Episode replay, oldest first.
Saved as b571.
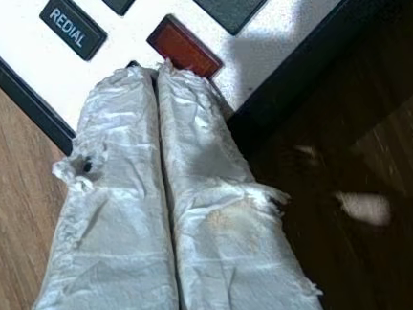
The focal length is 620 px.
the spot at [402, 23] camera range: 15.0 centimeters.
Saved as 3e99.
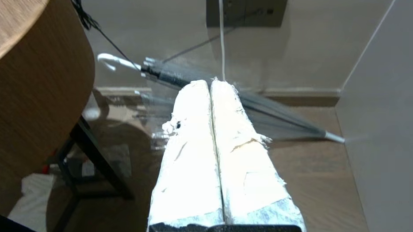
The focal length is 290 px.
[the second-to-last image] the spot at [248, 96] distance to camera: 12.4 centimeters.
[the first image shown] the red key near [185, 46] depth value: 12.5 centimeters.
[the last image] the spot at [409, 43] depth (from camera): 57.7 centimeters.
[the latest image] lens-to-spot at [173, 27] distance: 68.6 centimeters.
